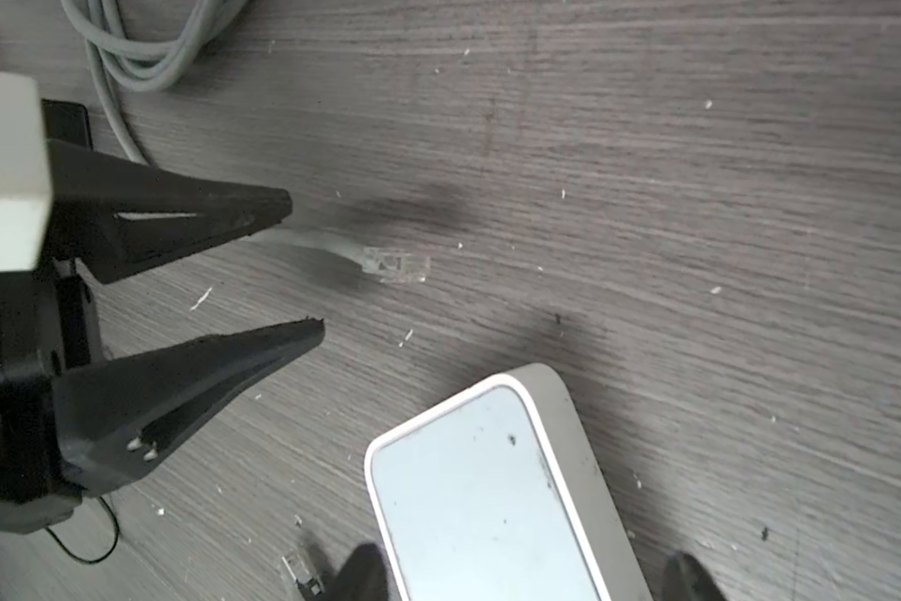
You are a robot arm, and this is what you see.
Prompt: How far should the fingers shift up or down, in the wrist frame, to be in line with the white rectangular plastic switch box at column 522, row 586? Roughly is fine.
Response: Roughly 3 inches down.

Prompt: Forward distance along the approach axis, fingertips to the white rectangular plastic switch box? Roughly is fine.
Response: Around 2 inches to go.

